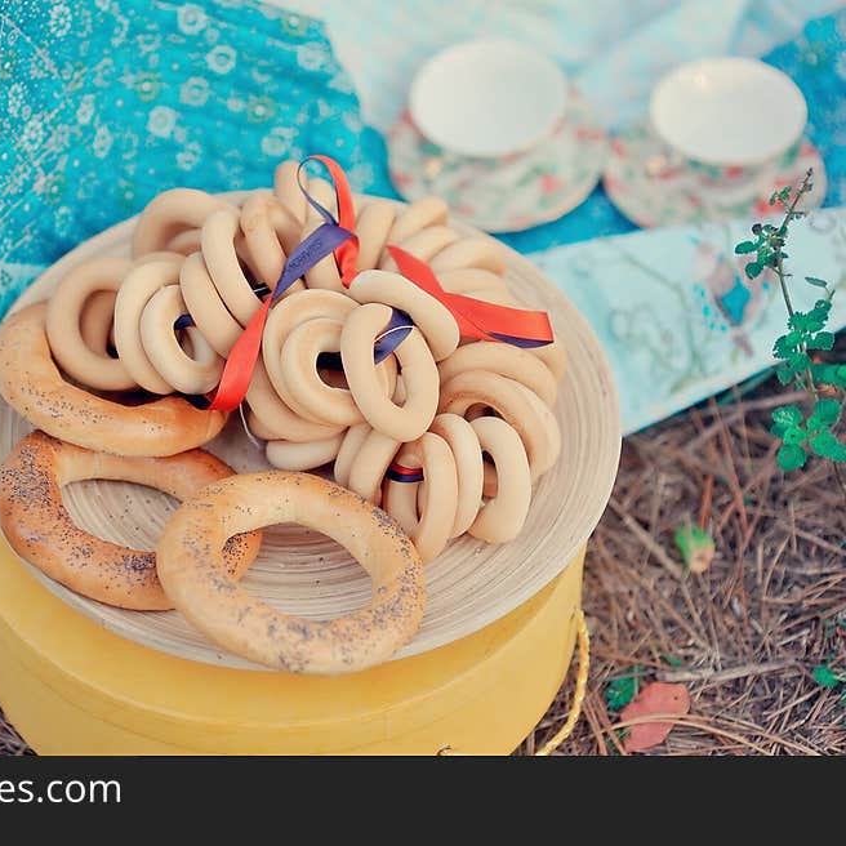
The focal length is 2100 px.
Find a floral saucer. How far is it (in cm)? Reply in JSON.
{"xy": [504, 176], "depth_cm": 129.9}
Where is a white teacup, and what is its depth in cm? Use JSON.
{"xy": [488, 98], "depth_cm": 133.1}
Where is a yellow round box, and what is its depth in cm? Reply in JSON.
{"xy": [245, 703], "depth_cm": 96.9}
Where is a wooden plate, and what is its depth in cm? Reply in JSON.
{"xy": [316, 556], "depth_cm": 100.9}
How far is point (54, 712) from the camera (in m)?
1.022
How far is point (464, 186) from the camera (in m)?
1.298
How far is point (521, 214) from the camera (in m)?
1.279
